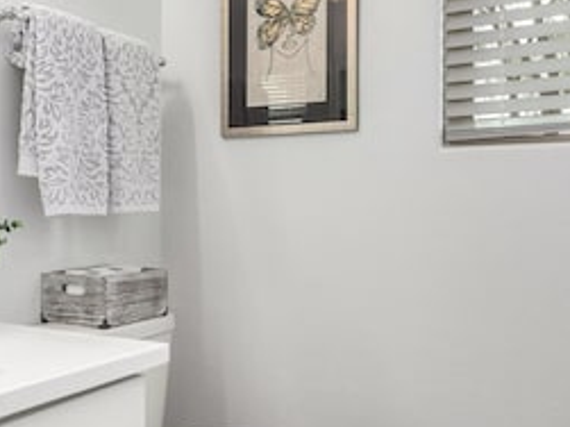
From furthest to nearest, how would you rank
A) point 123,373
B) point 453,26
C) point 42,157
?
point 453,26
point 42,157
point 123,373

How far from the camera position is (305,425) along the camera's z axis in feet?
6.75

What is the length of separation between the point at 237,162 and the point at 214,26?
424 millimetres

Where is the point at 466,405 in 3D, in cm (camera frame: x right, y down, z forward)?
(45, 48, 189)

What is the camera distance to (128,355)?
45.2 inches

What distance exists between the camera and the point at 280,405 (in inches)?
82.3

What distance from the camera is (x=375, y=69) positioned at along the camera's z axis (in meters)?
1.97

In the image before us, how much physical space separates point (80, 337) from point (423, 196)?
101 cm

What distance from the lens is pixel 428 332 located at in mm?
1917

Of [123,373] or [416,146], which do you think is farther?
[416,146]

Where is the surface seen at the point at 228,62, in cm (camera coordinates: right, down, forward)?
(-18, -45, 213)

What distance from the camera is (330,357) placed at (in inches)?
79.7

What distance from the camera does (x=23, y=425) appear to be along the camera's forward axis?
0.94 m

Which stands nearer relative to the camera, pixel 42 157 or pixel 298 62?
pixel 42 157

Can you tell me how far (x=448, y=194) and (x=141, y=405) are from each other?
3.33 ft

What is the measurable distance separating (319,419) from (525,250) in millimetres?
718

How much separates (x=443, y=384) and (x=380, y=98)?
0.76m

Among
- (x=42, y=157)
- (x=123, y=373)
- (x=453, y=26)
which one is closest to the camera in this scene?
(x=123, y=373)

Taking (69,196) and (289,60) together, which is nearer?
(69,196)

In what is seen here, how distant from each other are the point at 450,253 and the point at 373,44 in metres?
0.59

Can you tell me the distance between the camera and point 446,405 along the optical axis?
1.91m

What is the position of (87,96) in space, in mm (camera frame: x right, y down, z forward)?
(-494, -290, 1734)

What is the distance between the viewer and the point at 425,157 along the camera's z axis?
1911 mm
